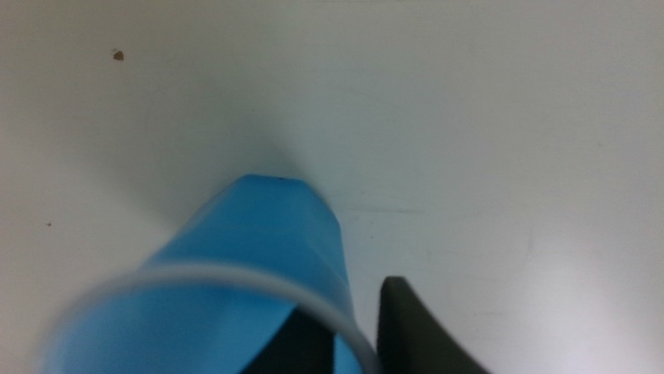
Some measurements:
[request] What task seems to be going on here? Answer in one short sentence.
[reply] The gripper seems to be reaching for or handling a blue, cup-like object.
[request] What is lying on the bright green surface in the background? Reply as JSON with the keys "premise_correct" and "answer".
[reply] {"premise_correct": false, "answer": "The surface is not bright green; it is pale, white or light grey, with a few small dark specks on it."}
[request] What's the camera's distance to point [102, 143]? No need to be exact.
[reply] 0.15 metres
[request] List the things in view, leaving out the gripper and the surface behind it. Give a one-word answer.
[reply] Cup
